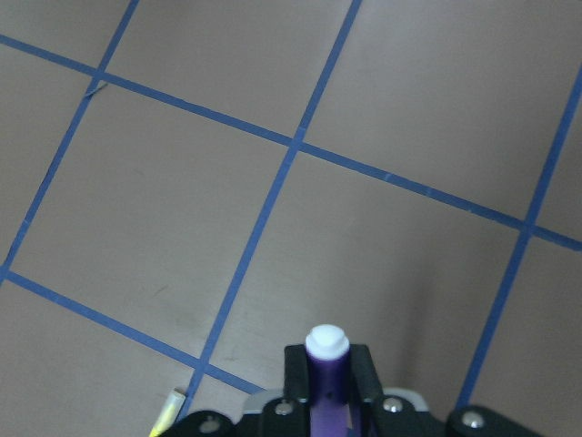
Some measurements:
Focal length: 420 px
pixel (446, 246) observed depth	40.7 cm.
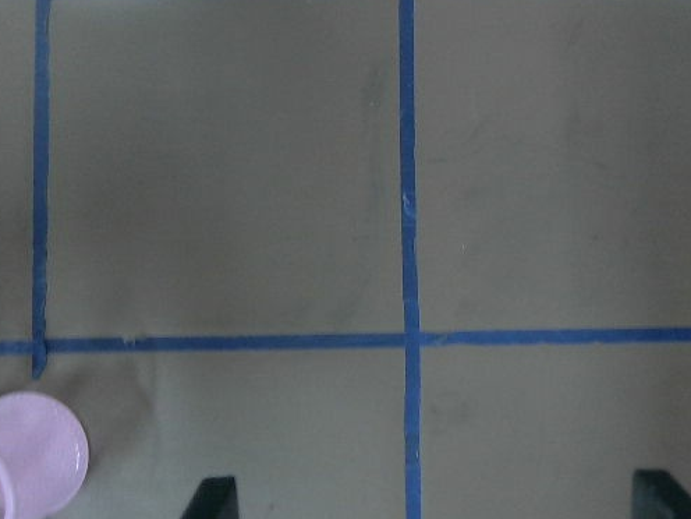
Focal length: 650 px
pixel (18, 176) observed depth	44.2 cm.
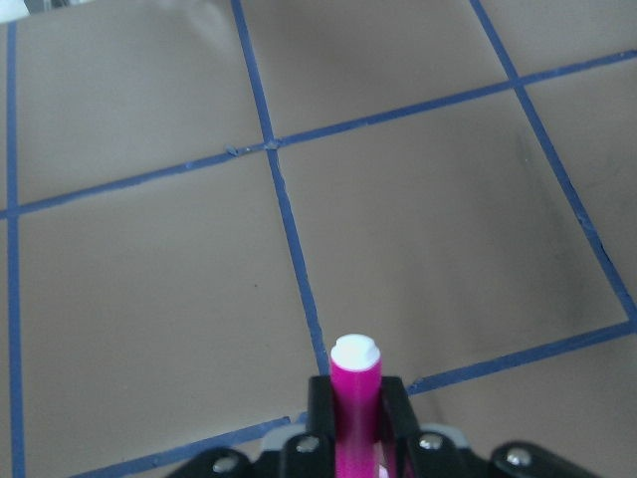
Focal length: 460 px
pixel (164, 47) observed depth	48.3 cm.
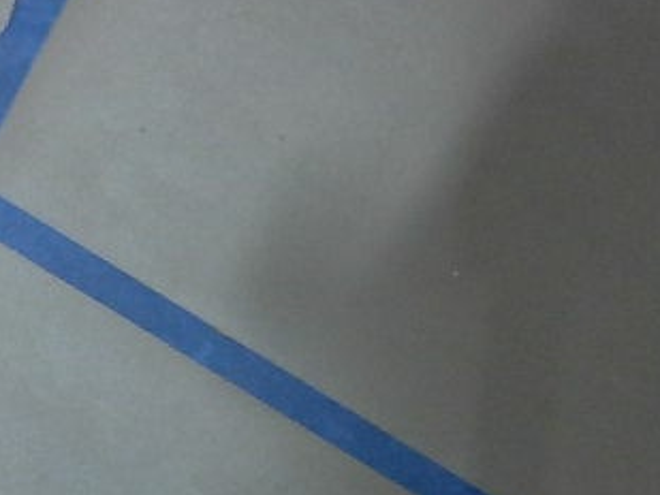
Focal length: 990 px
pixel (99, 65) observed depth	21.9 cm.
